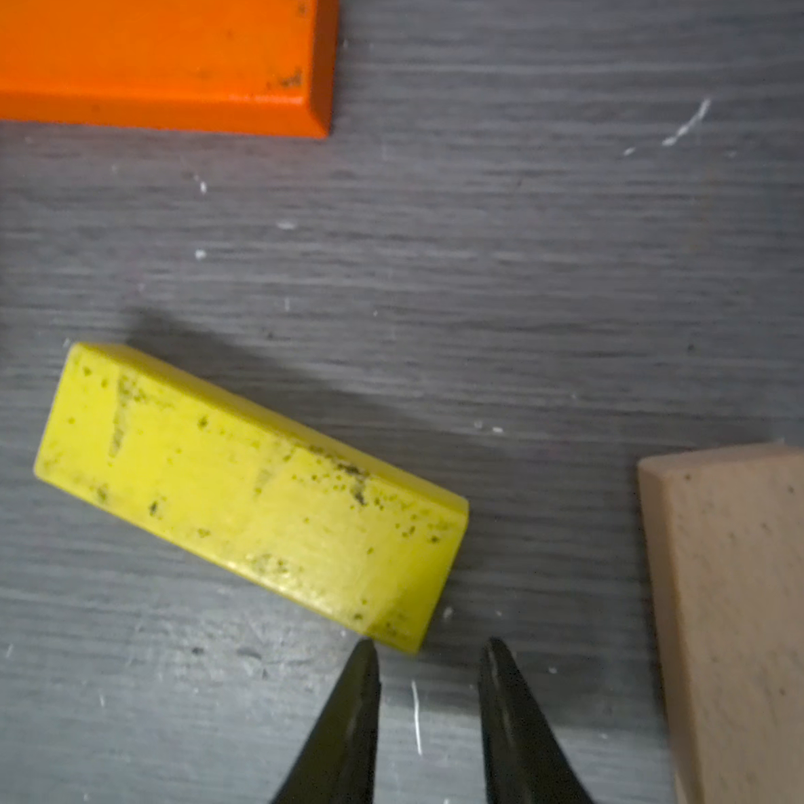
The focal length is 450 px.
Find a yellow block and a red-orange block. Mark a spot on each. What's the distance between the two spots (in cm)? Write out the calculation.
Yellow block: pixel (315, 520), depth ~ 9.1 cm
Red-orange block: pixel (142, 59), depth ~ 9.0 cm
Gap across the image ~ 9.2 cm
Depth gap = 9.1 - 9.0 = 0.1 cm
Straight-line distance = sqrt(gap across the image**2 + depth gap**2) = sqrt(9.2**2 + 0.1**2) = 9.2 cm
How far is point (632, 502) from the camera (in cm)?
9.9
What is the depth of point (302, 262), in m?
0.103
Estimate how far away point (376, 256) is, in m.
0.101
